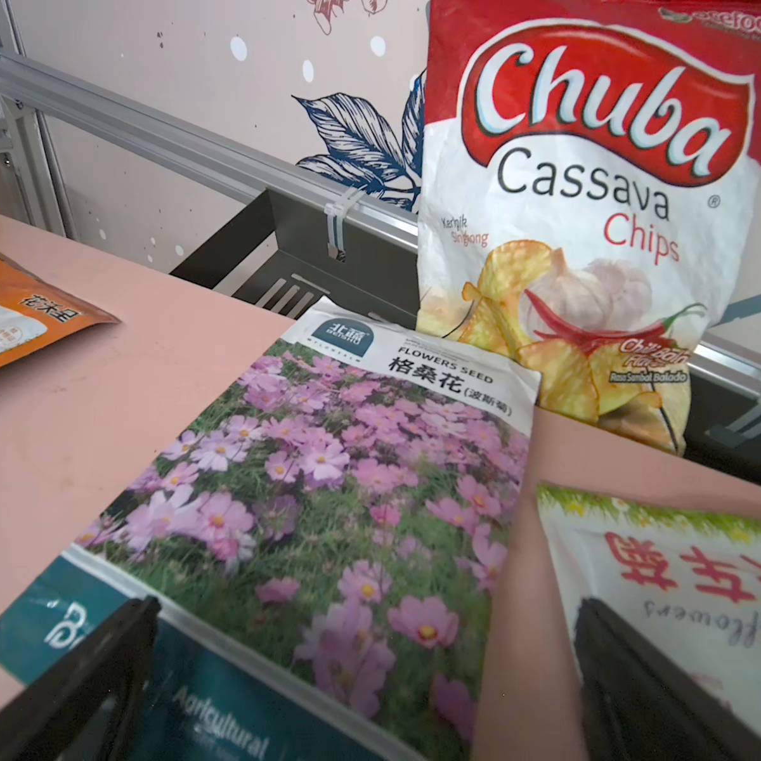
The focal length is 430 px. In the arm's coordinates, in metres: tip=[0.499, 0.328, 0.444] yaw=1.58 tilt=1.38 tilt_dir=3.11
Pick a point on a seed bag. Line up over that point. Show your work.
Seed bag: pixel (312, 527)
Spot straight below the gripper: (352, 642)
Gap right in the picture ~ -0.012 m
Gap up in the picture ~ 0.029 m
Picture right, in the arm's axes = (cos(yaw), sin(yaw)) = (cos(1.58), sin(1.58)) = (-0.009, 1.000)
Picture up, in the arm's axes = (-sin(yaw), cos(yaw)) = (-1.000, -0.009)
Move = gap right * picture right + gap up * picture up = -0.012 * (-0.009, 1.000) + 0.029 * (-1.000, -0.009) = (-0.029, -0.012) m
Goal = tip + move = (0.499, 0.328) + (-0.029, -0.012) = (0.470, 0.316) m
Length of the move = sqrt((-0.029)**2 + (-0.012)**2) = 0.031 m
Lined up before the move (within 0.02 m)? 0.031 >= 0.02, so no
